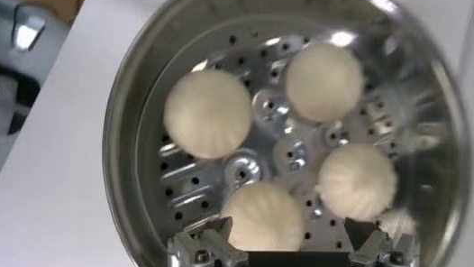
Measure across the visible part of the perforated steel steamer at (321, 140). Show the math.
Actual size: about 28.8 cm
Opposite edges: (104, 151), (467, 134)
Size in the image = sqrt((467 - 104)^2 + (151 - 134)^2) = 363 px
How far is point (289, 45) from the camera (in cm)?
30.2
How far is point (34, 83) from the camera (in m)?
0.80
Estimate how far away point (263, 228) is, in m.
0.23
